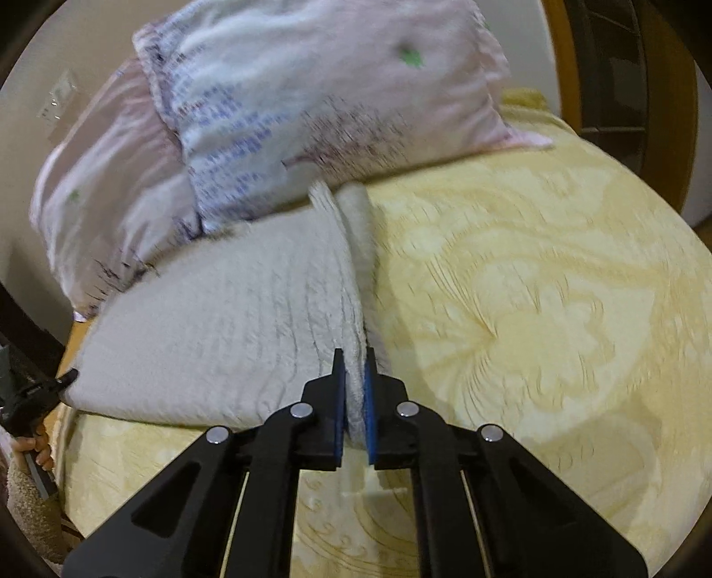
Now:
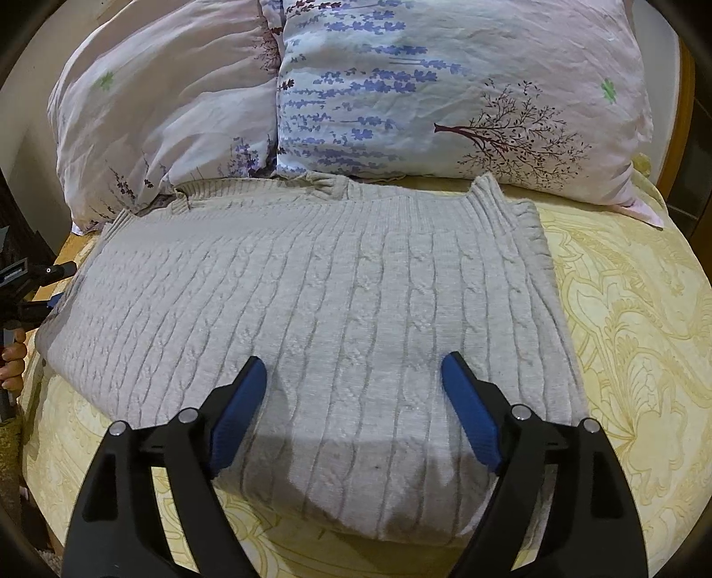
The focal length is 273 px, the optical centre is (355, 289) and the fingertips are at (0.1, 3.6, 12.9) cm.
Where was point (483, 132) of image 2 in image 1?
[318, 152]
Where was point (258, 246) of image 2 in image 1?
[204, 285]
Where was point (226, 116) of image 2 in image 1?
[162, 203]
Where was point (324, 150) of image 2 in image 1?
[225, 208]
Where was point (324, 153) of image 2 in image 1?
[226, 210]
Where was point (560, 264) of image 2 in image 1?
[400, 222]
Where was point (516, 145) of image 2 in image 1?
[346, 148]
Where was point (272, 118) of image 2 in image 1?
[192, 195]
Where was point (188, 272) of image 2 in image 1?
[167, 315]
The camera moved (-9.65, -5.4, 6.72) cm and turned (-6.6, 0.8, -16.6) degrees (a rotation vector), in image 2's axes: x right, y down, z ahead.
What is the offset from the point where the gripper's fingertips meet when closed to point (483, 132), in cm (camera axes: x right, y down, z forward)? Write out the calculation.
In image 1: (318, 152)
Lens distortion: too large to triangulate
Depth by eye ≈ 17.1 cm
Right of the camera ≈ 10.0 cm
Down from the camera ≈ -12.3 cm
Offset = (right, down, depth) − fingertips = (10.0, -12.3, 17.1) − (0.1, 3.6, 12.9) = (9.9, -15.9, 4.2) cm
Would closing now pinch that exact spot? no
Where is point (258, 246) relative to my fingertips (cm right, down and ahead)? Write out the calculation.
In image 1: (204, 285)
Lens distortion: too large to triangulate
Depth by eye ≈ 16.9 cm
Right of the camera ≈ -6.4 cm
Down from the camera ≈ -2.8 cm
Offset = (right, down, depth) − fingertips = (-6.4, -2.8, 16.9) − (0.1, 3.6, 12.9) = (-6.5, -6.4, 4.0) cm
Would closing now pinch that exact spot? no
